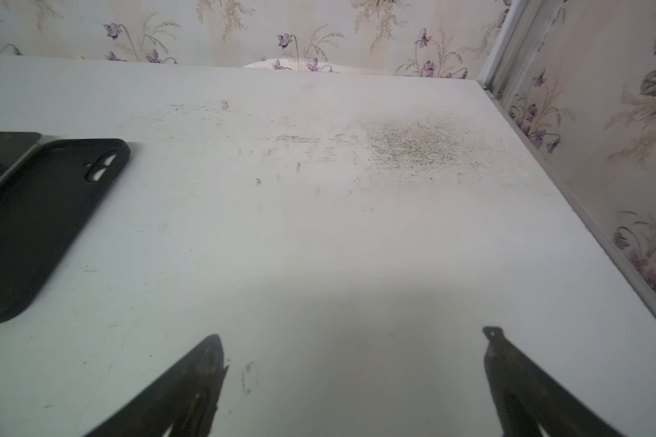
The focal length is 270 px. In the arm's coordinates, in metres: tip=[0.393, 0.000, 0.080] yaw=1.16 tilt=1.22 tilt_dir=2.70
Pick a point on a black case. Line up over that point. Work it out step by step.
Black case: at (40, 212)
Where the gripper would land: (337, 390)
Error right in the image ≈ -0.227 m
Error up in the image ≈ 0.104 m
Image right, in the arm's axes = (cos(yaw), sin(yaw)) = (cos(1.16), sin(1.16)) = (0.399, 0.917)
Image up, in the arm's axes = (-sin(yaw), cos(yaw)) = (-0.917, 0.399)
Move = error right × image right + error up × image up = -0.227 × (0.399, 0.917) + 0.104 × (-0.917, 0.399) = (-0.186, -0.167) m
Target = tip + move = (0.393, 0.000) + (-0.186, -0.167) = (0.207, -0.167) m
Distance to move = √((-0.186)² + (-0.167)²) = 0.250 m
Lined up before moving (within 0.02 m)? 0.250 ≥ 0.02, so no
